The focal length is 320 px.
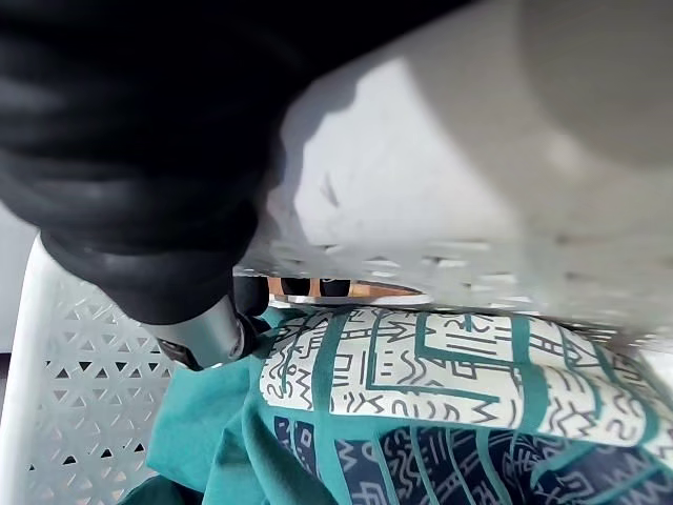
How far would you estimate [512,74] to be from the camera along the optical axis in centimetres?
3.5

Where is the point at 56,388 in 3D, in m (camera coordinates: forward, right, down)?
(0.135, -0.115, 0.052)

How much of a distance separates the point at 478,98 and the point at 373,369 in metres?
0.085

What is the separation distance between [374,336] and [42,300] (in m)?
0.137

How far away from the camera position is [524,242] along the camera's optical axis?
0.053m

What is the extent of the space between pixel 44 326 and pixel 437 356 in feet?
0.514

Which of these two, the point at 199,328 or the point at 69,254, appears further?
the point at 199,328

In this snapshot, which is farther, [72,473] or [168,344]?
[72,473]

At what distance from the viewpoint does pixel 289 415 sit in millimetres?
103

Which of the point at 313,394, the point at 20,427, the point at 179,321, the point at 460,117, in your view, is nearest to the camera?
the point at 460,117

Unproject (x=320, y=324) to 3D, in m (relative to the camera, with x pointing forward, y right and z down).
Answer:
(0.122, -0.002, 0.023)

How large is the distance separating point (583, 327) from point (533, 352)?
0.021 meters

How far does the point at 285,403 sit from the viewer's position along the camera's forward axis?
102 millimetres

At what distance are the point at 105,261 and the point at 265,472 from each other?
0.079 metres

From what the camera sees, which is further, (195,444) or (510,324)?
(195,444)

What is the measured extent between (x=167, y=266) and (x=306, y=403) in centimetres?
6.4

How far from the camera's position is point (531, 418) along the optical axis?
10.2 centimetres

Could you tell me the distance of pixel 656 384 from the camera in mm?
111

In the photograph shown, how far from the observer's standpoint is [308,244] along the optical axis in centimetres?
7.1

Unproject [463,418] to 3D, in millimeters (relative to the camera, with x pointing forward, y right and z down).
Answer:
(100, 43, 48)

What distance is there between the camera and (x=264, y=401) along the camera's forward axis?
0.110 m

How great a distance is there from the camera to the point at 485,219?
4.9 centimetres

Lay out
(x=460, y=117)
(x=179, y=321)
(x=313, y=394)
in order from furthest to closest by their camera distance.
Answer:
1. (x=313, y=394)
2. (x=179, y=321)
3. (x=460, y=117)
